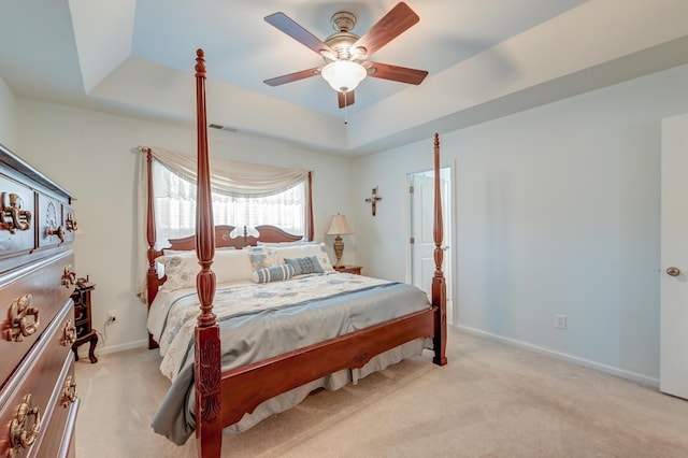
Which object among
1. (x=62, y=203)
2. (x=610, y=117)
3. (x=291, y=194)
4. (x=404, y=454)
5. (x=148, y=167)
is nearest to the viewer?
(x=62, y=203)

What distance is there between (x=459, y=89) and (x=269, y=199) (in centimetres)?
263

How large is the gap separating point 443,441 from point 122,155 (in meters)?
3.76

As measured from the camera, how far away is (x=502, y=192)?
3289 millimetres

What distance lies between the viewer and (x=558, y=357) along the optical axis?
9.43 feet

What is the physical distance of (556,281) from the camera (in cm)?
292

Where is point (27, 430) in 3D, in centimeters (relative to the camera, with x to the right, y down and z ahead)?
(-61, 39, 59)

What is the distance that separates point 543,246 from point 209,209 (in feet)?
9.87

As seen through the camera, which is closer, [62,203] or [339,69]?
[62,203]

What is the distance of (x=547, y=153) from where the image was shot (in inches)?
116

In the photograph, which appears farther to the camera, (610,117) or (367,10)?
(610,117)

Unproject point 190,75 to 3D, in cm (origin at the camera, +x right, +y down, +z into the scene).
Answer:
(-153, -153, 306)

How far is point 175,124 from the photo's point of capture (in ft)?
11.1

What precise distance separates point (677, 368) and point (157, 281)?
4.49 meters

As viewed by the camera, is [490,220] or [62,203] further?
[490,220]

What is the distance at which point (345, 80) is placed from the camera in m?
2.08

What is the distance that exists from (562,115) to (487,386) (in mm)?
2486

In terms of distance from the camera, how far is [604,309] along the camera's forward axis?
2.63 m

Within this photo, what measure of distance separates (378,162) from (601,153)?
2691 millimetres

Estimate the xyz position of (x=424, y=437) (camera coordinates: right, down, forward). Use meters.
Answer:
(0.48, 1.24, 1.83)

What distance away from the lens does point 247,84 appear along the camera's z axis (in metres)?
3.26

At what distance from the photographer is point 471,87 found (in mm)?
2896

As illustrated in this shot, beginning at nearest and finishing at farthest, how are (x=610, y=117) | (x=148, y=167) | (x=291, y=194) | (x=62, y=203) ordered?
(x=62, y=203)
(x=610, y=117)
(x=148, y=167)
(x=291, y=194)
